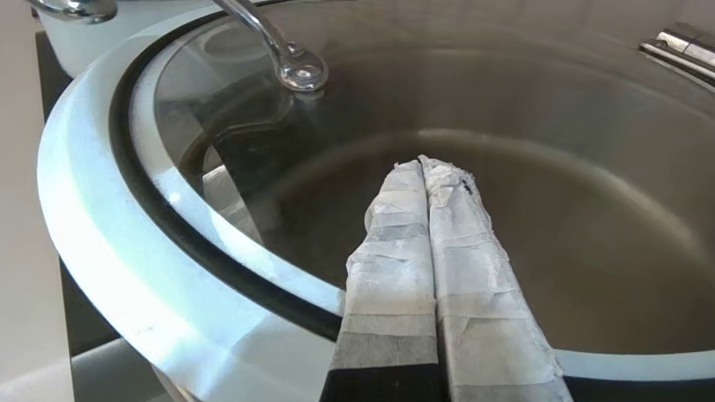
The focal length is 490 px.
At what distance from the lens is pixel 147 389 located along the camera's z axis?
10.38 inches

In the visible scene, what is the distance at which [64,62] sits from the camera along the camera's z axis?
1.639ft

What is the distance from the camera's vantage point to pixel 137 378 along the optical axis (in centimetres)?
26.8

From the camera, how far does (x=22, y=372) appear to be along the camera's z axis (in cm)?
27.2

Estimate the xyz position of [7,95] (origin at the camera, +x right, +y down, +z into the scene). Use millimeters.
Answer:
(-378, -115, 544)

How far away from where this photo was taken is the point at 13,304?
0.31 m

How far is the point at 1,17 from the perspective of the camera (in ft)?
2.43

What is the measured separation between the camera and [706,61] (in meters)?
0.29

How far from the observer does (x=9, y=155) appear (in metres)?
0.45

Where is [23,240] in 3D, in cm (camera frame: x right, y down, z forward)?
(-23.5, 2.8, 35.5)

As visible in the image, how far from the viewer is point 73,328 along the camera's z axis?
11.53 inches

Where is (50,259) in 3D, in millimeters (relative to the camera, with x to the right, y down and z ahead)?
(-206, 39, 338)
